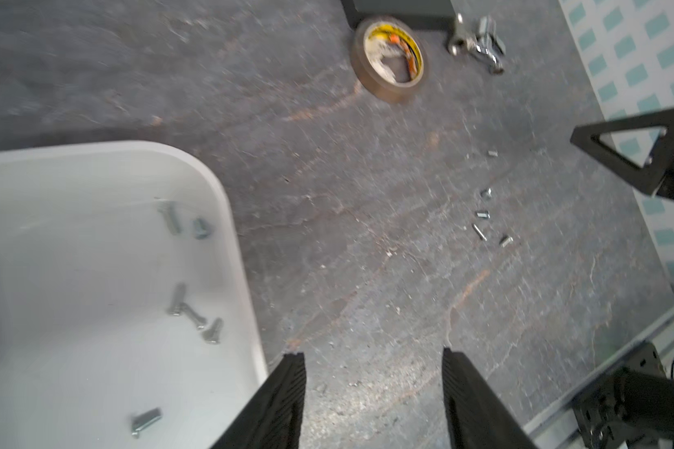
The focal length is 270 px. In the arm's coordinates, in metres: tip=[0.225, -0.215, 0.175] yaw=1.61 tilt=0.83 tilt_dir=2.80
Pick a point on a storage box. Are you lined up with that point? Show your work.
Storage box: at (228, 216)
Where the gripper would land, going straight down: (299, 331)
Offset right in the picture ~ -0.060 m
Offset up in the picture ~ 0.073 m
Picture right, in the arm's axes = (cos(yaw), sin(yaw)) = (cos(1.61), sin(1.61)) = (-0.039, 0.999)
Picture up, in the arm's axes = (-sin(yaw), cos(yaw)) = (-0.999, -0.039)
Move = offset right * picture right + offset up * picture up = -0.060 * (-0.039, 0.999) + 0.073 * (-0.999, -0.039) = (-0.071, -0.063) m
Target = tip + move = (0.225, -0.215) + (-0.071, -0.063) = (0.154, -0.278) m
Distance to move = sqrt((-0.071)**2 + (-0.063)**2) = 0.095 m
Lined up (within 0.02 m)? 0.095 >= 0.02, so no
